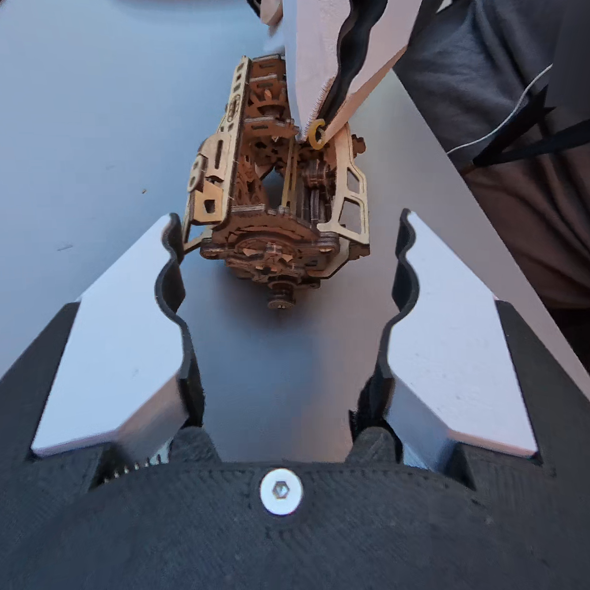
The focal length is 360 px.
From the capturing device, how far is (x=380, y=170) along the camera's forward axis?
22.0 cm

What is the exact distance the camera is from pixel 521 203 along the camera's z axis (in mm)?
264

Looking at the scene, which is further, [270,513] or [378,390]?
[378,390]

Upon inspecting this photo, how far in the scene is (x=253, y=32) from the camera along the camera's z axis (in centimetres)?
24.1

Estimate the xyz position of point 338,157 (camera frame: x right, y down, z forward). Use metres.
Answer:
(0.018, -0.057, 0.137)

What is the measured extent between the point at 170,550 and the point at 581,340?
0.43 meters

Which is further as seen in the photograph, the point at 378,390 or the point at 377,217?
the point at 377,217

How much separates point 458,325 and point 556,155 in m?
0.24

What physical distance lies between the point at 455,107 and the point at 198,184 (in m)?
0.24

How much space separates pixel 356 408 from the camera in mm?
174

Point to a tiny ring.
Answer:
[316,134]

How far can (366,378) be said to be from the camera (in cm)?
17.9

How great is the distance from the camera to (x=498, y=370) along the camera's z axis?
74 millimetres

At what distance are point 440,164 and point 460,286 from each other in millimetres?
170

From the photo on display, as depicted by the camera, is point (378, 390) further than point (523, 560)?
Yes

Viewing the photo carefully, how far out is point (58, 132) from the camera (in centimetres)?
19.2

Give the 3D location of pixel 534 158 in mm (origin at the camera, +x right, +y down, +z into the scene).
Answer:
(172, -99, 244)

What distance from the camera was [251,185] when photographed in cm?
14.2
